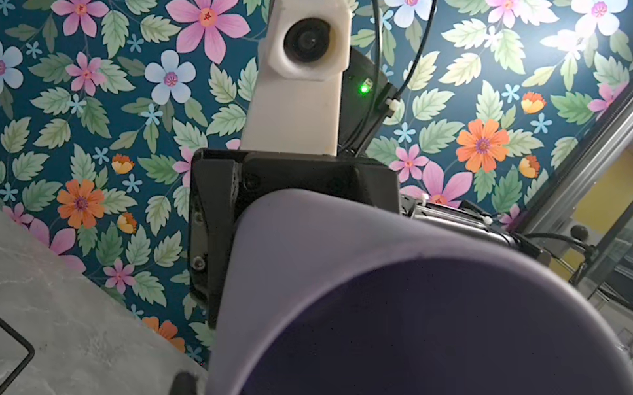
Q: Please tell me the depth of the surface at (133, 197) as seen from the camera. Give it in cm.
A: ~74.4 centimetres
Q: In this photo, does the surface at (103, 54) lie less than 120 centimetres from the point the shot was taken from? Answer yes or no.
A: Yes
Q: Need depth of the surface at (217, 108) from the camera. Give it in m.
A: ~0.736 metres
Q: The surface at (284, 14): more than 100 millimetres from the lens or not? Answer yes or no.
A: Yes
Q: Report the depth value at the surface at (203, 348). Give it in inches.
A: ~33.0 inches
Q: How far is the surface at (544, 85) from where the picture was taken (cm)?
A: ~83.9 centimetres
